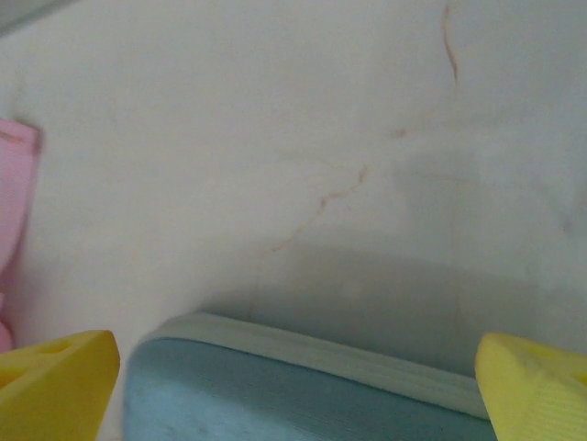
Measured from the camera, the spot at pixel (x=332, y=356) is 4.7 in away.
Looking at the spot at pixel (x=234, y=25) and the spot at pixel (x=490, y=304), the camera sits closer to the spot at pixel (x=490, y=304).
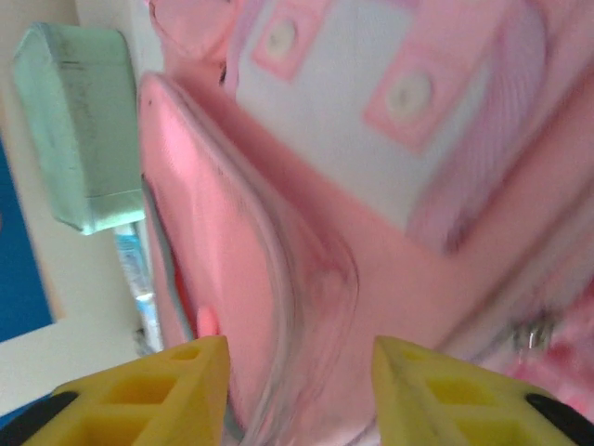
Measured from the camera, the spot at pixel (x=138, y=401) is 2.9 in away.
Looking at the spot at pixel (x=87, y=119) and the spot at pixel (x=380, y=60), the camera sits closer to the spot at pixel (x=380, y=60).
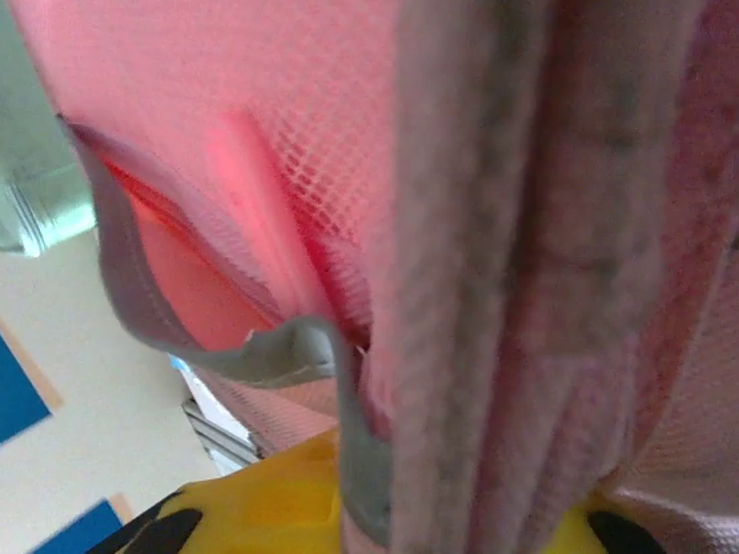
Measured from the camera, the spot at pixel (x=127, y=413) is 25.4 in away.
Looking at the spot at pixel (x=11, y=139) and the spot at pixel (x=144, y=442), the camera sits closer to the spot at pixel (x=11, y=139).
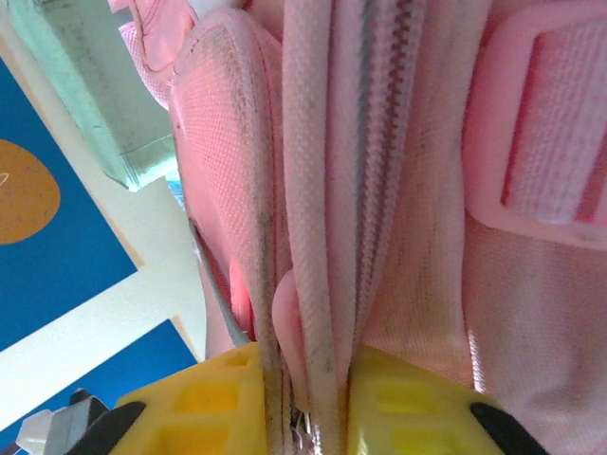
Measured from the camera, the spot at pixel (x=15, y=317) is 23.2 in away.
Looking at the spot at pixel (x=442, y=416) and the spot at pixel (x=34, y=30), the camera sits closer to the spot at pixel (x=442, y=416).
